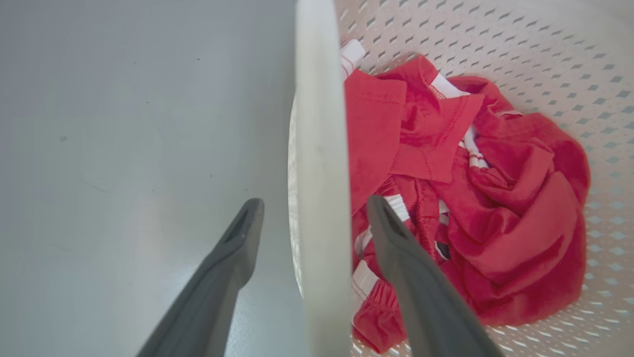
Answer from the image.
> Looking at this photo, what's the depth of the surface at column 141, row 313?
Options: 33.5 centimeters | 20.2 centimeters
20.2 centimeters
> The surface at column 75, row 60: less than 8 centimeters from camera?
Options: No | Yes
No
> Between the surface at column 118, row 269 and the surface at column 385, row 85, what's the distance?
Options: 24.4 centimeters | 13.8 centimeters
24.4 centimeters
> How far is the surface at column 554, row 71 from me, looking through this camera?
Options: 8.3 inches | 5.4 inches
8.3 inches
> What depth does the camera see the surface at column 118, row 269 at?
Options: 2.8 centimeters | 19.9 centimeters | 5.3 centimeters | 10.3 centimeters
19.9 centimeters
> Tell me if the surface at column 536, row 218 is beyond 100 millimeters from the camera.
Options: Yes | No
Yes
